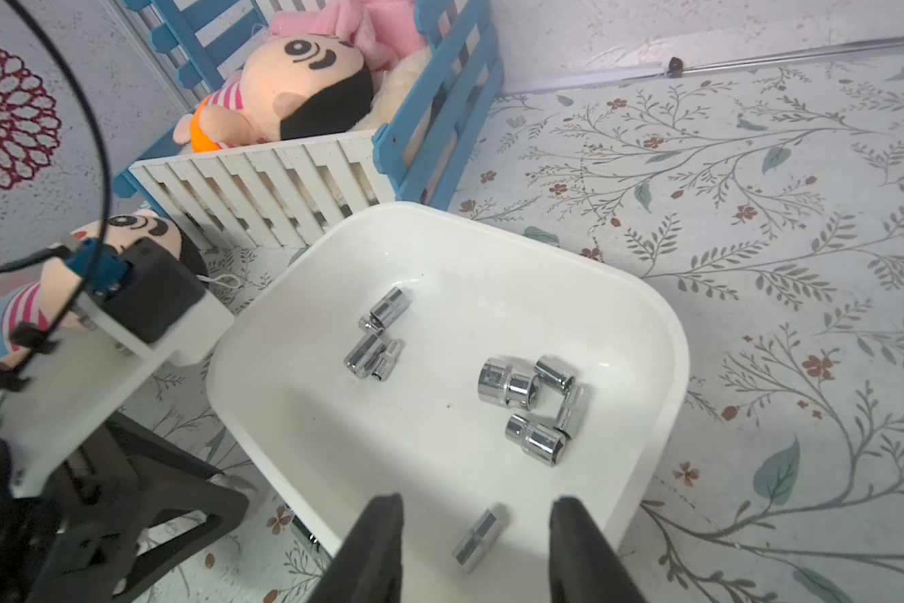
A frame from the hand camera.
Distance from the claw tips to the white storage box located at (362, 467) is estimated at 0.20m.
